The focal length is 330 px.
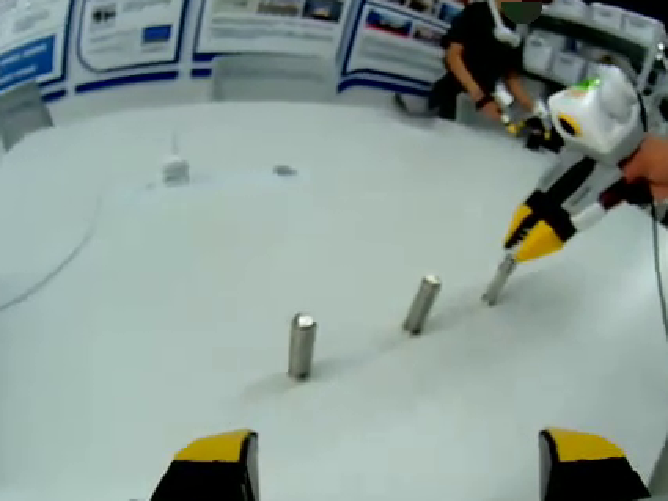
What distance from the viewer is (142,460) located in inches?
5.96

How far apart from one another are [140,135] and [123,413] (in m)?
0.610

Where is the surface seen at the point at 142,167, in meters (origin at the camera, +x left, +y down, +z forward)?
(0.317, -0.139, 0.471)

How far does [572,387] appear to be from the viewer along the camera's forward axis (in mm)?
235

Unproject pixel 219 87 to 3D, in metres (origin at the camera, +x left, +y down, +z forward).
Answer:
(0.370, -0.501, 0.903)

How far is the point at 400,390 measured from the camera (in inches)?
8.87

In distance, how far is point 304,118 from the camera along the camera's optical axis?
827mm

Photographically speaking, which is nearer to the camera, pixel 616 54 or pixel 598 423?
pixel 598 423

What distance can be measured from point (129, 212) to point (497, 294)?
440 mm

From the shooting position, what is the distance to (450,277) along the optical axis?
35.1 centimetres

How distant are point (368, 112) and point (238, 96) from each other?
0.434 meters

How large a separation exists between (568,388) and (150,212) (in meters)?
0.495

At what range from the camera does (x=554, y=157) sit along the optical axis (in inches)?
52.68

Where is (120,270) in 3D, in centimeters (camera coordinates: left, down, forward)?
(21.4, 1.4, 28.2)

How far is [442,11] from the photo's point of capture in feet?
6.592

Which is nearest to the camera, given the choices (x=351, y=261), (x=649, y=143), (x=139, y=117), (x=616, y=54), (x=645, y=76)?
(x=649, y=143)

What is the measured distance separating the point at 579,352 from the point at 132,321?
43.4cm

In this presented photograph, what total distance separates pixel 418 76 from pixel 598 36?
58.96 inches

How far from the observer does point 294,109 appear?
0.915 m

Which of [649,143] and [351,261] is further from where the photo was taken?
[351,261]

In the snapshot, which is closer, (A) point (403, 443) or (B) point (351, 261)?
(A) point (403, 443)

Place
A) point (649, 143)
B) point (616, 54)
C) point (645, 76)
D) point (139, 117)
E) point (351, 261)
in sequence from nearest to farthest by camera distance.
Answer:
point (649, 143) < point (351, 261) < point (139, 117) < point (645, 76) < point (616, 54)

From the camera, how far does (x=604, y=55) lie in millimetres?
2286
